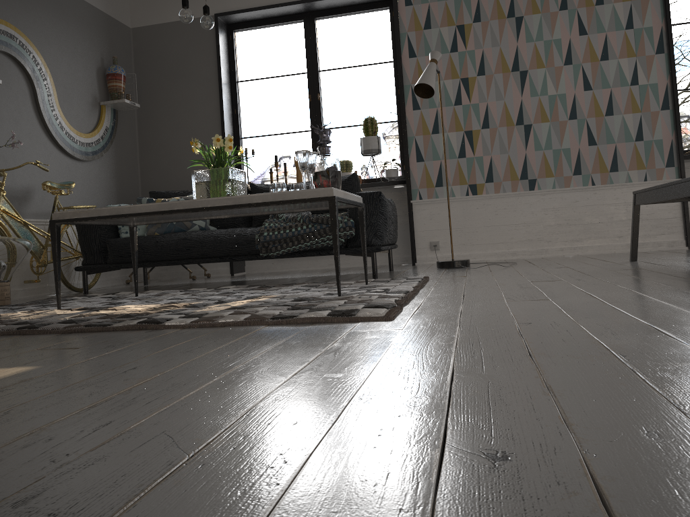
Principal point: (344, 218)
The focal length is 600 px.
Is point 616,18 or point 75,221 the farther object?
point 616,18

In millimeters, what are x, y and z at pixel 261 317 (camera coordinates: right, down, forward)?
(-287, 343, 2054)

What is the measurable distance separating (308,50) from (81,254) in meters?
2.90

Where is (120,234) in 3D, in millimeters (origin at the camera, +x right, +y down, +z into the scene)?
(-1672, 125, 4436)

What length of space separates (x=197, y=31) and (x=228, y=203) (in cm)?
386

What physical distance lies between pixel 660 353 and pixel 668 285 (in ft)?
4.53

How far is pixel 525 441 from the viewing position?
733 millimetres

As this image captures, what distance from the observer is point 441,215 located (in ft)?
17.9

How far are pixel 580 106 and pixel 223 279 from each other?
3.51m

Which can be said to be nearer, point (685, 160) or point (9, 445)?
point (9, 445)

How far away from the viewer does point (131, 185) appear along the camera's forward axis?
5.96 metres

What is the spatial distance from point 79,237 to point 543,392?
4115 mm

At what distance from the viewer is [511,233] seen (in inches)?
210

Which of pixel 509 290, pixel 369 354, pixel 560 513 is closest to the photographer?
pixel 560 513

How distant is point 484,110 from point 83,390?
4.77m

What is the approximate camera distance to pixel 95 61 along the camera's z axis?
5537 millimetres

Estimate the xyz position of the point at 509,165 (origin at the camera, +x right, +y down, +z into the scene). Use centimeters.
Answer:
(147, -47, 535)

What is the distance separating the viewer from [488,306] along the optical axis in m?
2.09

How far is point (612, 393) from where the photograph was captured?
0.93m

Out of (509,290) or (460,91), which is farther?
(460,91)

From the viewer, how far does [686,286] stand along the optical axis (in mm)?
2286

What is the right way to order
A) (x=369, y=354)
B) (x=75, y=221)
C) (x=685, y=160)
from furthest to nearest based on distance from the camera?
(x=685, y=160) → (x=75, y=221) → (x=369, y=354)

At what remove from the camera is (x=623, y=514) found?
536 millimetres
